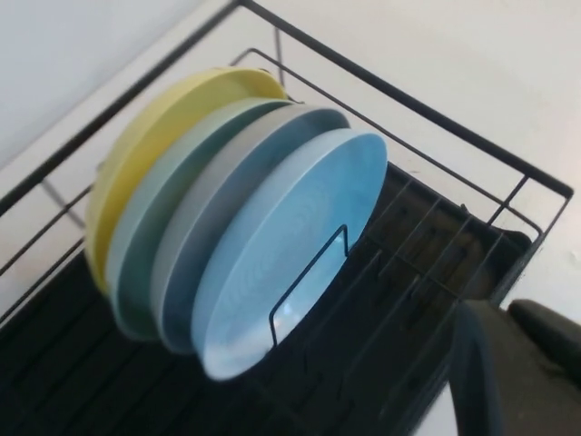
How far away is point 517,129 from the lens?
1.659ft

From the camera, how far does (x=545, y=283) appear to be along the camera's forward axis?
440 mm

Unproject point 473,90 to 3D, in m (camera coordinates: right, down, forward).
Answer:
(0.181, -0.130, 0.533)

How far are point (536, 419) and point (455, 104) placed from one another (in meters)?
0.497

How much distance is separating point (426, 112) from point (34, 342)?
393mm

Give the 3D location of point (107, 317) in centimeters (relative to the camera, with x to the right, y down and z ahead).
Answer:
(-14.2, 7.4, 44.2)

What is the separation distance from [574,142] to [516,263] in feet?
0.463

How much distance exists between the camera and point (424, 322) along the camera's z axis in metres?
0.418

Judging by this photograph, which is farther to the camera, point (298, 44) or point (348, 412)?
point (298, 44)

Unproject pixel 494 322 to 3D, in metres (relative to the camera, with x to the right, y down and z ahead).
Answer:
(0.038, 0.018, 0.100)

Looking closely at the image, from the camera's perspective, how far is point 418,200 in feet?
1.536

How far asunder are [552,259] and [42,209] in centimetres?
44.8

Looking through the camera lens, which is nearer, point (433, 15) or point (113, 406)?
point (113, 406)

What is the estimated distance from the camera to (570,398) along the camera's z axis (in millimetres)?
75

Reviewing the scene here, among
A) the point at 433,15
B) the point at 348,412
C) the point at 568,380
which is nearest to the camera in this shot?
the point at 568,380

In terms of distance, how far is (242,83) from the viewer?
0.351 meters

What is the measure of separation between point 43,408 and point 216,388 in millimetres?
132

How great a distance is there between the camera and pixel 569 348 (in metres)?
0.090

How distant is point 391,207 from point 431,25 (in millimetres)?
227

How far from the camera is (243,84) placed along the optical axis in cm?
35.1

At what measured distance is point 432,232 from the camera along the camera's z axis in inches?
17.87

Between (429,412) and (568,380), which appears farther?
(429,412)

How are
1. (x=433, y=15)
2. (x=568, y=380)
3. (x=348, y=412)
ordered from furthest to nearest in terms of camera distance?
(x=433, y=15), (x=348, y=412), (x=568, y=380)
